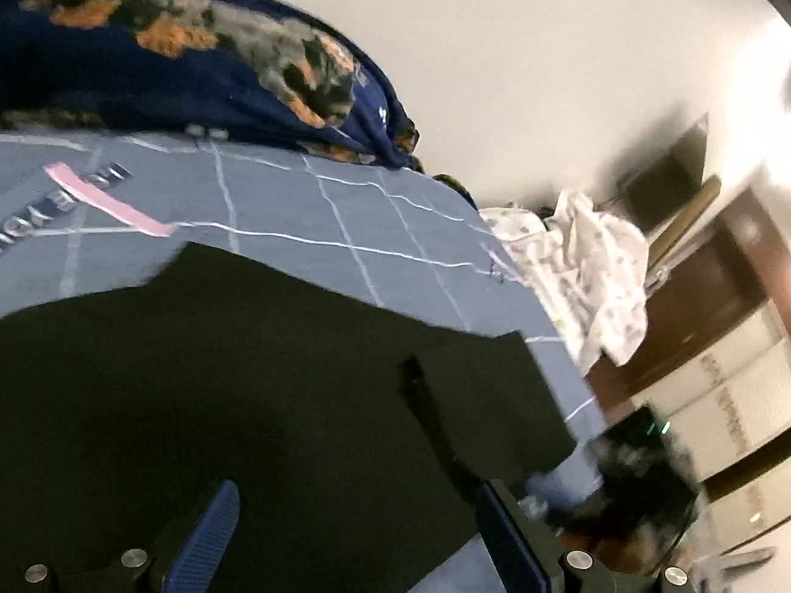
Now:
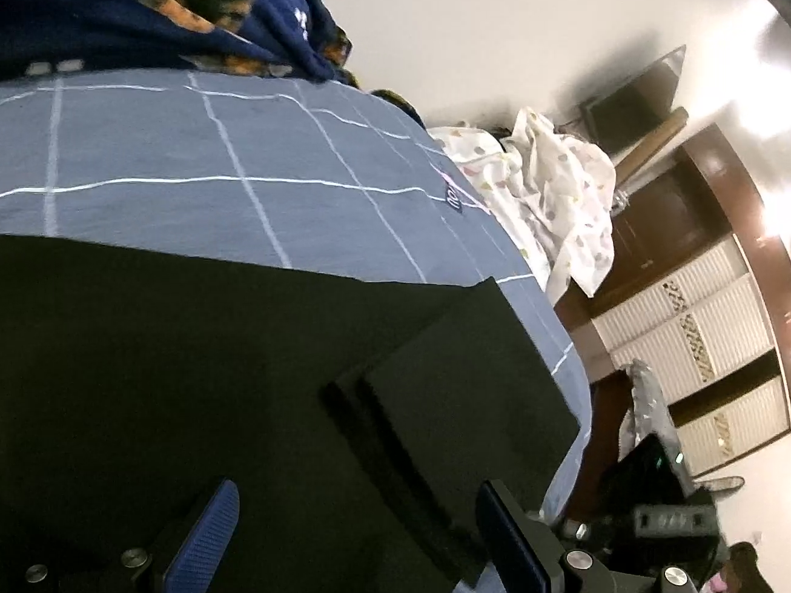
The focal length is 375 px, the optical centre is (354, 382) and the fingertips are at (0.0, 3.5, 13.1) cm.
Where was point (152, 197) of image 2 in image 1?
[296, 250]
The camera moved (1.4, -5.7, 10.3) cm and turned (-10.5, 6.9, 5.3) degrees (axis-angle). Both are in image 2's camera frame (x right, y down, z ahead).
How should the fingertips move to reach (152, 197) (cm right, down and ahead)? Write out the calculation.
Match in image 1: (296, 250)
Lens distortion: too large to triangulate
Estimated depth ~ 16.2 cm
Right of the camera ~ -10.8 cm
Down from the camera ~ -9.9 cm
Offset = (right, down, depth) - fingertips = (-10.8, -9.9, 16.2) - (0.0, 3.5, 13.1) = (-10.8, -13.4, 3.1) cm
Is that point where the fingertips would close? no
